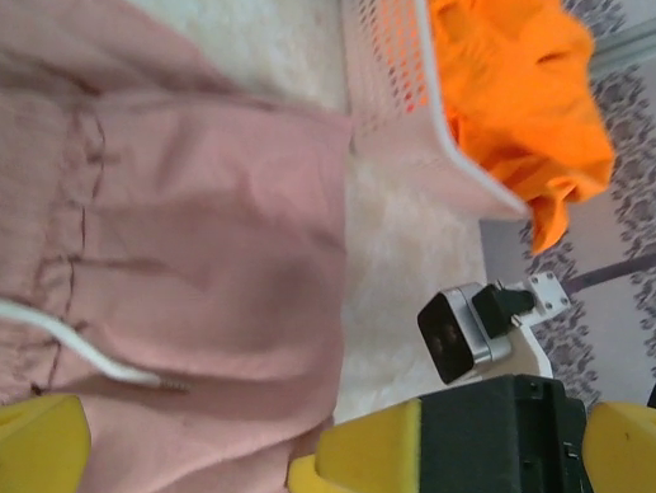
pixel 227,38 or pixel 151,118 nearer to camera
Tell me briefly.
Pixel 151,118.
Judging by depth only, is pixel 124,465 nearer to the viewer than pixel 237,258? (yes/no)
yes
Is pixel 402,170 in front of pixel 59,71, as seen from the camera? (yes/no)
no
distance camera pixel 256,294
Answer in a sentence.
That's 0.252 m.
